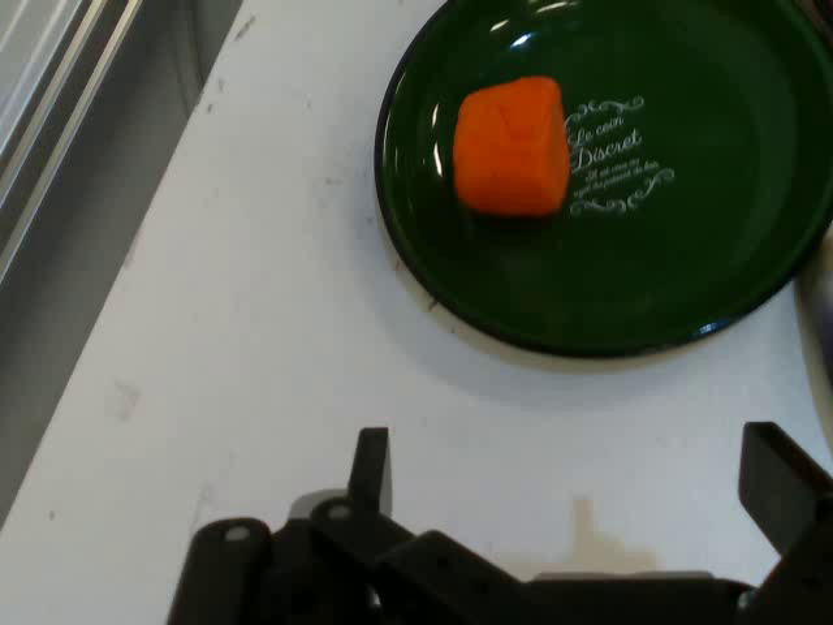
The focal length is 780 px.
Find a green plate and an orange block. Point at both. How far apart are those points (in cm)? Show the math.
Green plate: at (698, 100), depth ≈ 40.4 cm
Orange block: at (510, 139), depth ≈ 36.2 cm
Gap across the image ≈ 10.4 cm
Depth gap = 40.4 − 36.2 = 4.2 cm
Distance = √(gap across the image² + depth gap²) = √(10.4² + 4.2²) = 11.2 cm
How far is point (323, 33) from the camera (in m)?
0.475
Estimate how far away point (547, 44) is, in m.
0.428
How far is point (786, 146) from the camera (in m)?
0.380
